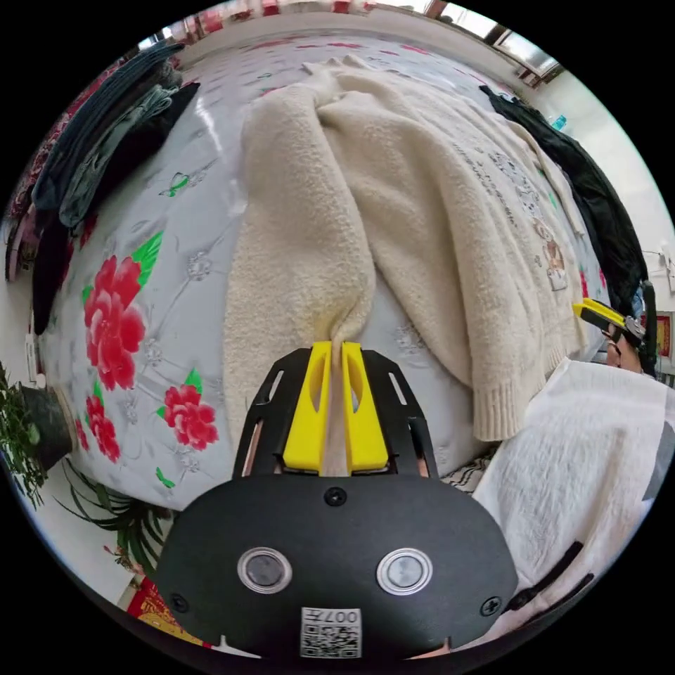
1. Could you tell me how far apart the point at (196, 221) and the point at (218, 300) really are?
I'd say 10.6 centimetres.
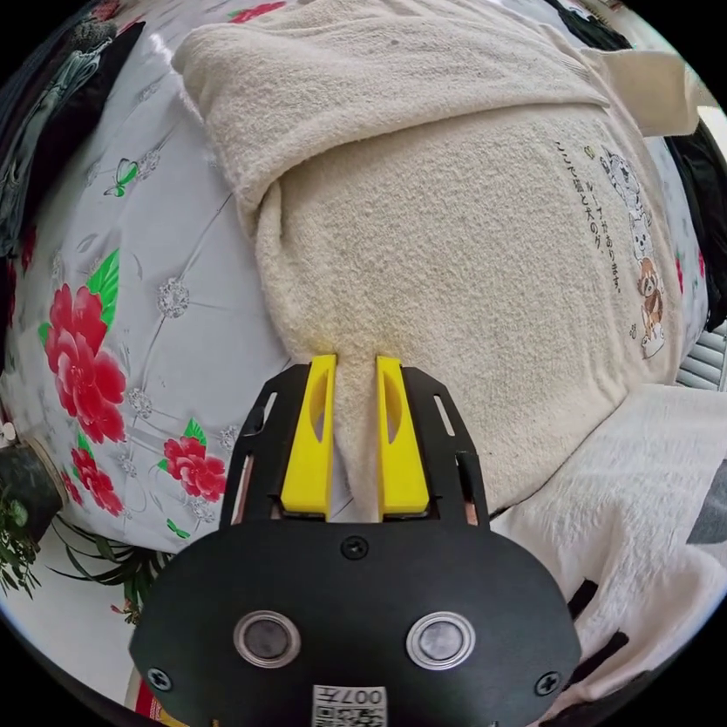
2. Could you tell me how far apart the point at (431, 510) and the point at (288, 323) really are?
I'd say 12.7 centimetres.
